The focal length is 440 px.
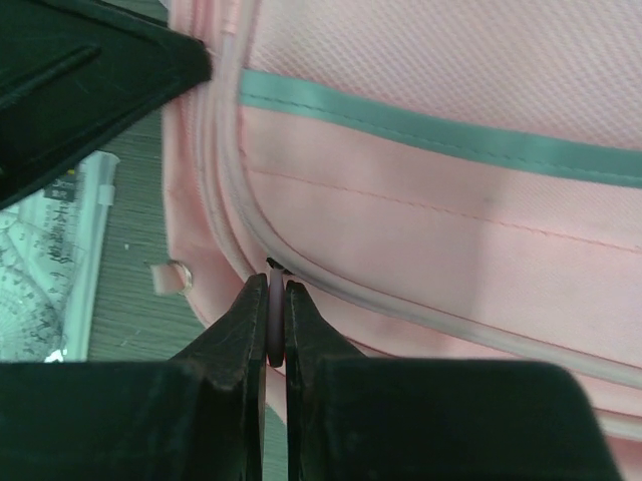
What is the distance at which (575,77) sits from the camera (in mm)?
135

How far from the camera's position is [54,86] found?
0.118 metres

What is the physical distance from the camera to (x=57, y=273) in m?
0.240

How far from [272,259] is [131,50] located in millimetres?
81

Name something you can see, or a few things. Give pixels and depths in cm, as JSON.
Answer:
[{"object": "bag", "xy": [479, 221], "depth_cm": 15.5}]

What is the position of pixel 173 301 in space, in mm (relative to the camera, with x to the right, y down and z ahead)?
(-85, 35, 241)

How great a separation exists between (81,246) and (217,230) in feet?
0.419

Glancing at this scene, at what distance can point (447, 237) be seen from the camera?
156mm

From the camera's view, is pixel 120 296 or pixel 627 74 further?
pixel 120 296

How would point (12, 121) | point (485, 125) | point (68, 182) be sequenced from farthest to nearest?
point (68, 182)
point (485, 125)
point (12, 121)

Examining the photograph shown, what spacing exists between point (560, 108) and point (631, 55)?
21 millimetres

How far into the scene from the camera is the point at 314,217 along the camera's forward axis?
156 millimetres

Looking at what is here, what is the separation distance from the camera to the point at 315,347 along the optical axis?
0.088 metres

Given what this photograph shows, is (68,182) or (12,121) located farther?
(68,182)

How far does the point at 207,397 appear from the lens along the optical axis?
3.8cm

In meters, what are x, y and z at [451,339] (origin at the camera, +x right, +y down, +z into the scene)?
(0.048, 0.037, 0.165)

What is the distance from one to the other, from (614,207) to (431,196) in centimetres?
5.8

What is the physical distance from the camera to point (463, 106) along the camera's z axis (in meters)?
0.142
